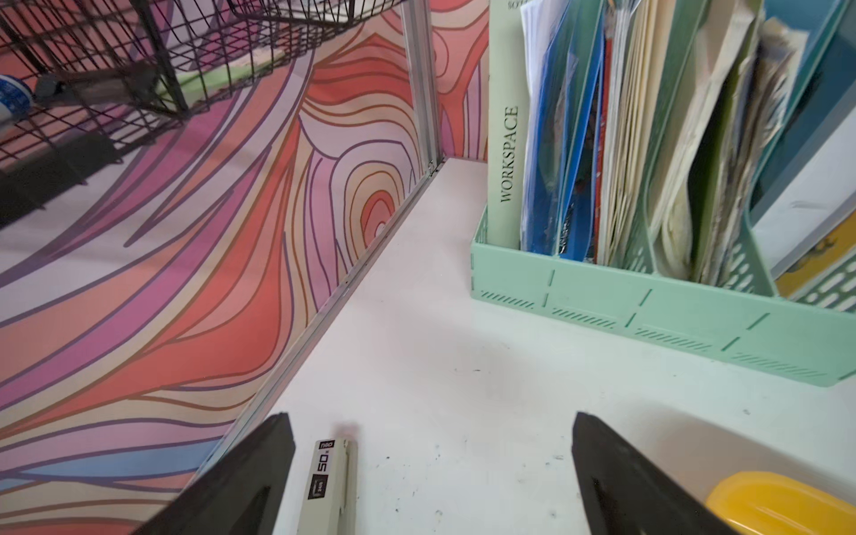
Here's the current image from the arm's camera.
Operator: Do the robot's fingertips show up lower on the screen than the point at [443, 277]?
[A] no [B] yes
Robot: [B] yes
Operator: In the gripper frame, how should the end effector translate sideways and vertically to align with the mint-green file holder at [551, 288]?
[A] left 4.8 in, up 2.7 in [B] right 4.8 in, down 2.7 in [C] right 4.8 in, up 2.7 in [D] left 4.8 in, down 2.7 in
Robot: [B] right 4.8 in, down 2.7 in
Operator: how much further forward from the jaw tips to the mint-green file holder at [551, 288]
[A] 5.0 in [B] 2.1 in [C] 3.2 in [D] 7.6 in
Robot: [D] 7.6 in
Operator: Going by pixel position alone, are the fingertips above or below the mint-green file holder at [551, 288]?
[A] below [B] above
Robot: [A] below
